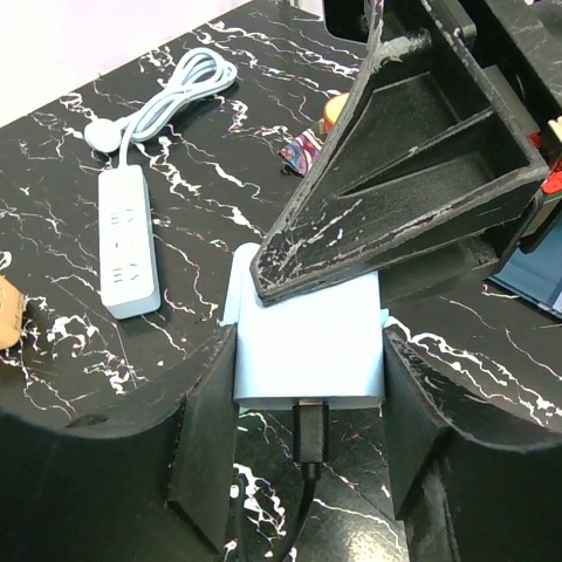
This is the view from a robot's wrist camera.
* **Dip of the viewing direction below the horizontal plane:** 54 degrees
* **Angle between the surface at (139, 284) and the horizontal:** 1 degree
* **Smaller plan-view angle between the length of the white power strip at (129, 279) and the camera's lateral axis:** 77 degrees
